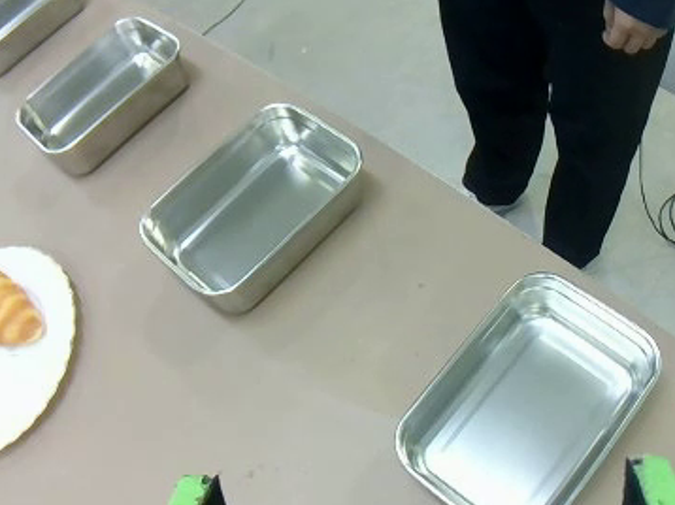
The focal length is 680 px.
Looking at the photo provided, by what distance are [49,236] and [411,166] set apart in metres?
0.38

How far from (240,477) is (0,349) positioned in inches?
11.36

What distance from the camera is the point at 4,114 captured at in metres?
0.81

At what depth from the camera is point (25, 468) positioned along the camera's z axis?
21.69 inches

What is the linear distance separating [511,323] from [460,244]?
92mm

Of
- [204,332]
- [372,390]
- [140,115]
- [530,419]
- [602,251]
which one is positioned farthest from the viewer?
[602,251]

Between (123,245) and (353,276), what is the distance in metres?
0.24

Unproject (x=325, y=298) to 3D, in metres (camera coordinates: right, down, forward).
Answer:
(-0.011, 0.039, 0.579)

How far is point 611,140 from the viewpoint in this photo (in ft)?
3.53

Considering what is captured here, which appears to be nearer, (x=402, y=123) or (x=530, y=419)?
(x=530, y=419)

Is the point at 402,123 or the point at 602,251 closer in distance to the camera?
the point at 602,251

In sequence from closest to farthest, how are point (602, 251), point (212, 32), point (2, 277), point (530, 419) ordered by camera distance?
point (530, 419)
point (2, 277)
point (602, 251)
point (212, 32)

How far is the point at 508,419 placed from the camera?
1.633 ft

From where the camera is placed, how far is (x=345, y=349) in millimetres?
552

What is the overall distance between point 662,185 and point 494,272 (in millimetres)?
1274

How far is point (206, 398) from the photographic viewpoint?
55.2cm

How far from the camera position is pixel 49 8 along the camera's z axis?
2.741 ft

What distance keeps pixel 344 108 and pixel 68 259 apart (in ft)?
4.40

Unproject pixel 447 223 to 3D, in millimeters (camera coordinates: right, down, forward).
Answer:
(96, -26, 595)

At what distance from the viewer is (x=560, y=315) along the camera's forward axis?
51.3 cm

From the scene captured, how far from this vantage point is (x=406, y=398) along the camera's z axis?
520 millimetres

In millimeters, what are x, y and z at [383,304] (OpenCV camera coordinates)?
(38, 43, 566)

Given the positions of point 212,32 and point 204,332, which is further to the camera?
point 212,32
